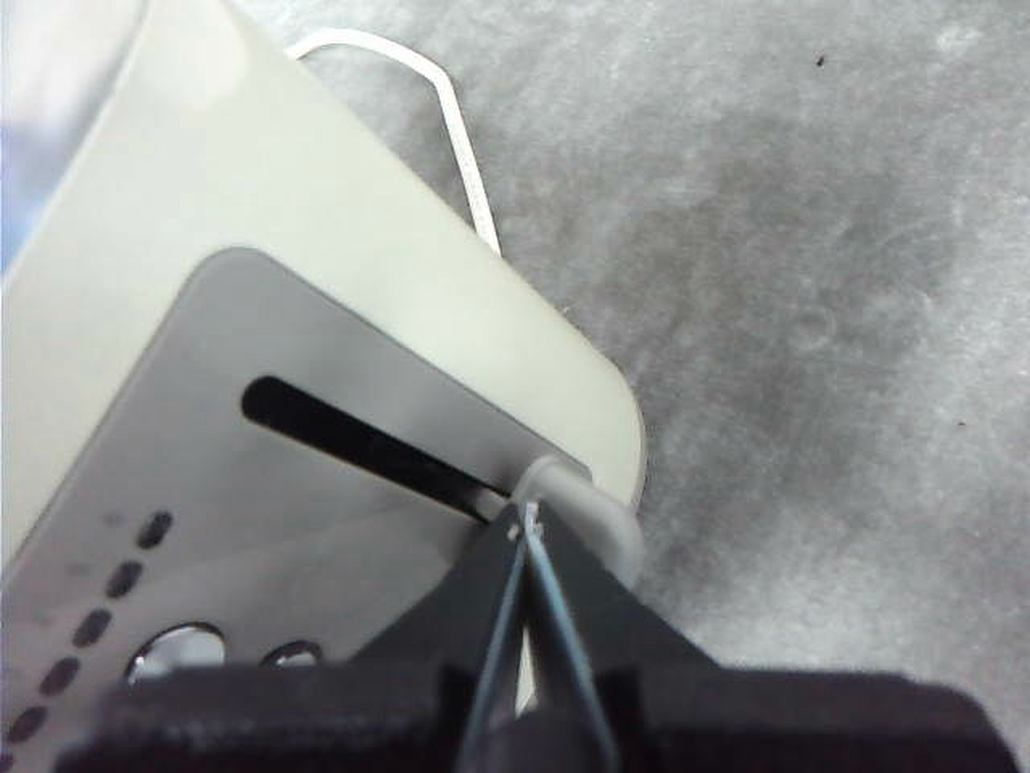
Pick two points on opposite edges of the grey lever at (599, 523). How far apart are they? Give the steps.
True size ≈ 2.9 cm
Endpoints: (529, 471), (643, 557)
Apparent size = √((643 - 529)² + (557 - 471)²) = 143 px
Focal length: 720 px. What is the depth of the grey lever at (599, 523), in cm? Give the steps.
Depth = focal length × true size / apparent size = 720 × 2.9 / 143 = 14.6 cm
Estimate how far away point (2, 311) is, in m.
0.076
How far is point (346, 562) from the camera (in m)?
0.120
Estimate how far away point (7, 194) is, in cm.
7.5
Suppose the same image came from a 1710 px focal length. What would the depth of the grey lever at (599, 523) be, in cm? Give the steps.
Depth = focal length × true size / apparent size = 1710 × 2.9 / 143 = 34.7 cm
